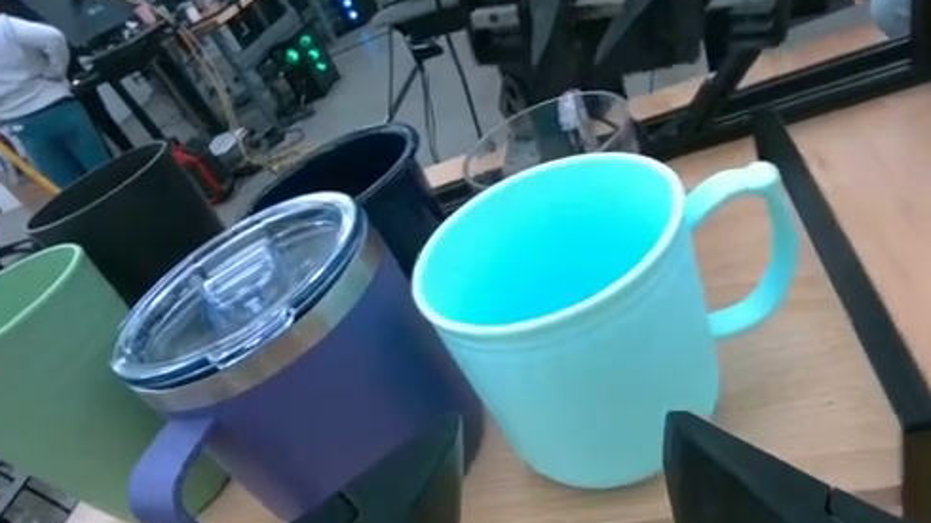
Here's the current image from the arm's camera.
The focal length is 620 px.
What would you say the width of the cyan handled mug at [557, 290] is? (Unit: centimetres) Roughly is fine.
11 cm, roughly.

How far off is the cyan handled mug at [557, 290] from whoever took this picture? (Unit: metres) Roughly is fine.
The camera is 0.23 m from the cyan handled mug at [557, 290].

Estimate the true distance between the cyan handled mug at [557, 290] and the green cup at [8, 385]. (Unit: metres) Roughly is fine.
The distance is about 0.20 m.

